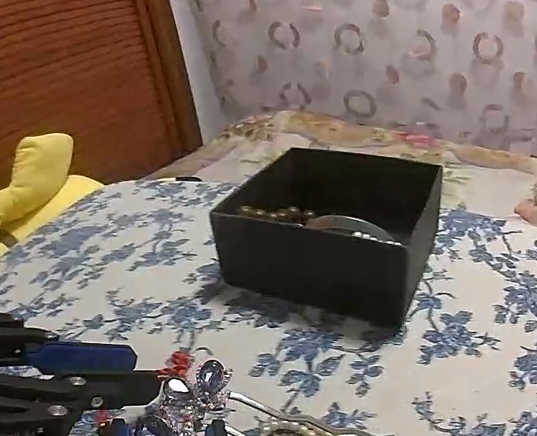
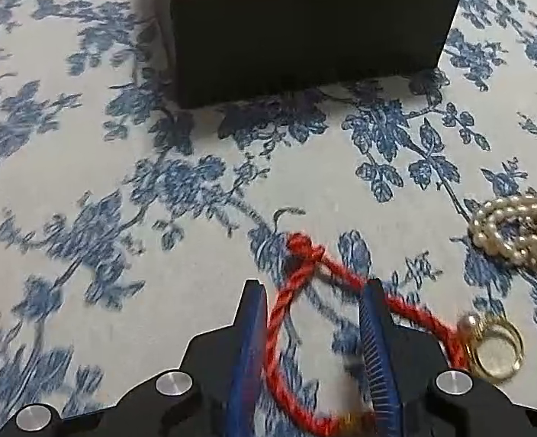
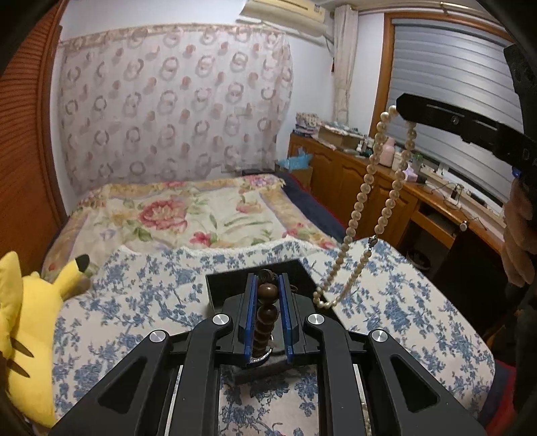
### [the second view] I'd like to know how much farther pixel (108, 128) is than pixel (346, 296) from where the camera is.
about 3.8 cm

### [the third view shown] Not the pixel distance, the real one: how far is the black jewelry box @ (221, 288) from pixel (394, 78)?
about 216.3 cm

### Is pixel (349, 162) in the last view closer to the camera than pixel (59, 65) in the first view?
no

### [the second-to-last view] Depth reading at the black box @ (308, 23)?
about 17.1 cm

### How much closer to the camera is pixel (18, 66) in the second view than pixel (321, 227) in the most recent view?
79.4 cm

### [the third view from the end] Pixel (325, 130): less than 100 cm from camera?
no

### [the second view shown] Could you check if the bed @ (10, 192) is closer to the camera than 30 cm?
yes

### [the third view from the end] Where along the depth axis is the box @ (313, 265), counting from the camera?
about 26.0 cm

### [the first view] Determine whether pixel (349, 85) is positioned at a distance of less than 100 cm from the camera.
no

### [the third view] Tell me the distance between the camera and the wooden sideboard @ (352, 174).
about 148.9 cm

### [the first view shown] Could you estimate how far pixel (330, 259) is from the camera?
about 25.1 cm

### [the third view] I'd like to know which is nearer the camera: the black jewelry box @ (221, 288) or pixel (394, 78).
the black jewelry box @ (221, 288)

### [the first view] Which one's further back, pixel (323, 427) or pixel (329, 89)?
pixel (329, 89)

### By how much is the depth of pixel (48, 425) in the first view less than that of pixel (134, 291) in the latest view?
34.5 cm

